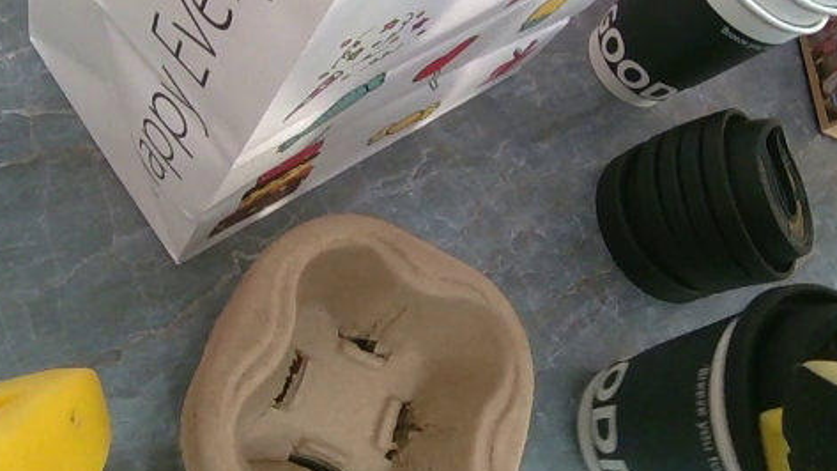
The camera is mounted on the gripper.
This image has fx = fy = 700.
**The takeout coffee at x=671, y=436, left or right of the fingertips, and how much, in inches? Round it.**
Centering the tool tip on the takeout coffee at x=671, y=436 calls for a sideways translation of 3 in right.

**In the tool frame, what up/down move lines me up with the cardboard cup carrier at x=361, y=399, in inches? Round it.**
The TCP, moving up or down in the gripper frame to center on the cardboard cup carrier at x=361, y=399, needs to go 5 in down.

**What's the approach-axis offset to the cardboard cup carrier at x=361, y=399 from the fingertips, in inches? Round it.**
The forward offset of the cardboard cup carrier at x=361, y=399 from the gripper's fingertips along the gripper's axis is 5 in.

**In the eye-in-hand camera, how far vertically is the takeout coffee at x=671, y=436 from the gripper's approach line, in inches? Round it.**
In the wrist view, the vertical jog that puts the tool tip in line with the takeout coffee at x=671, y=436 is 5 in down.

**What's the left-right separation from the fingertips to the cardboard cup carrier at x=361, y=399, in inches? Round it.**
The arm's lateral step to align the jaws with the cardboard cup carrier at x=361, y=399 is 1 in left.

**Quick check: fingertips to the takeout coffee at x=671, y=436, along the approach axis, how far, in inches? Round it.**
The gripper's remaining advance to be level with the takeout coffee at x=671, y=436 is 4 in.

